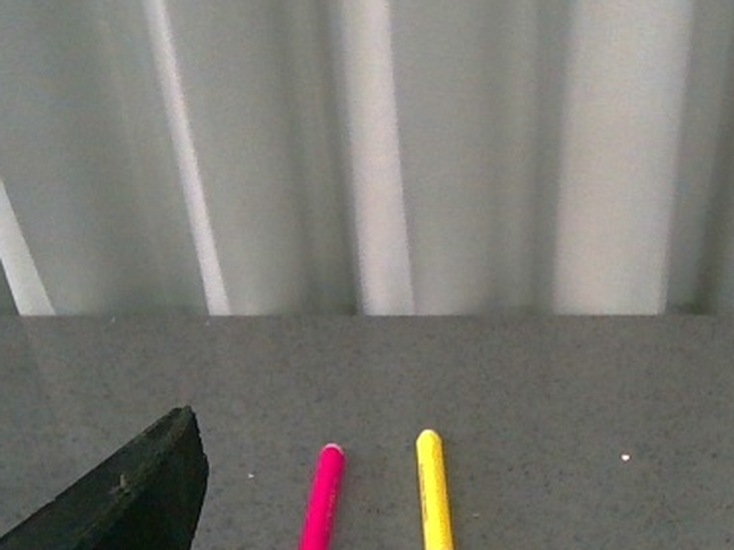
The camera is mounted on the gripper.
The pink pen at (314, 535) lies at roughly 44.5 cm from the camera.
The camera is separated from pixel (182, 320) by 67.7 cm.
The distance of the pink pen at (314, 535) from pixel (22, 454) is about 22.4 cm.
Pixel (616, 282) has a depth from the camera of 62.8 cm.
